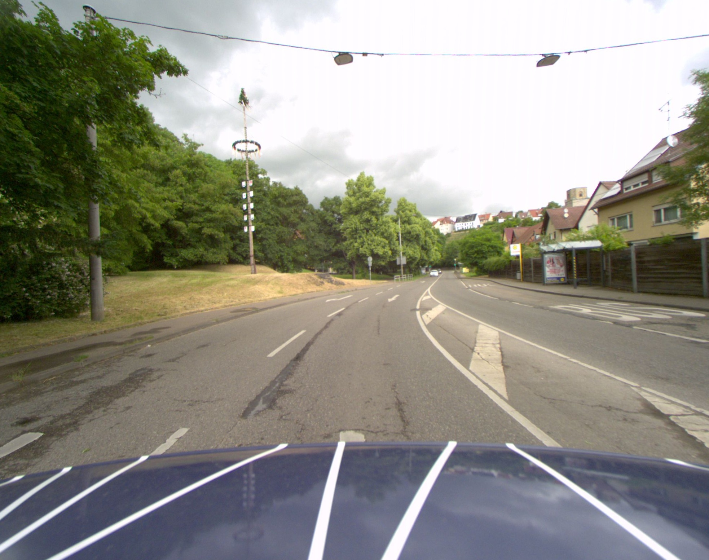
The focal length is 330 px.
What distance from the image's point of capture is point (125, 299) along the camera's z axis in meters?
15.1

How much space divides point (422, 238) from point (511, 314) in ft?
160

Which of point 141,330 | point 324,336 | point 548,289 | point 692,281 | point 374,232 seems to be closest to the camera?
point 324,336

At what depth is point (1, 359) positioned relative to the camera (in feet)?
20.9

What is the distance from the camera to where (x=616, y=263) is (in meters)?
17.2

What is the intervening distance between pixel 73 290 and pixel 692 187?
22.0 m

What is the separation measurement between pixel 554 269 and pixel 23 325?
2726 centimetres

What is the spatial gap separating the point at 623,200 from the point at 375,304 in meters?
25.3

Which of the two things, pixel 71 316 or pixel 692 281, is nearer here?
pixel 71 316

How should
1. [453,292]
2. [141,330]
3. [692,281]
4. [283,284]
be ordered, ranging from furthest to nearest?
[283,284], [453,292], [692,281], [141,330]

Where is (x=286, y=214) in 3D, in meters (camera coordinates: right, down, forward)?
(-12.39, -11.80, 58.47)

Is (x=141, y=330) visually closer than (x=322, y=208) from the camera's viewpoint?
Yes

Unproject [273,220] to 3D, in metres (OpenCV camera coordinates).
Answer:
(-12.39, -8.92, 49.11)

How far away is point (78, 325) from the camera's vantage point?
1007 centimetres

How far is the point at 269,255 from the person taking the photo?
156 ft

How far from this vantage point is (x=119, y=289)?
701 inches

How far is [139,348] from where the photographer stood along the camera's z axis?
24.0 feet

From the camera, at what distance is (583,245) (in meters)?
19.6

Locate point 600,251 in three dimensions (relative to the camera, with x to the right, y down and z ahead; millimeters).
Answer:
(13863, -1639, 19170)

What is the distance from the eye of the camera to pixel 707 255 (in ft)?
38.6

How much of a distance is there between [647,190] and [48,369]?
3493 centimetres

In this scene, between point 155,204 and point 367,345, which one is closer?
point 367,345

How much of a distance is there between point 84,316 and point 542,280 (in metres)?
28.3
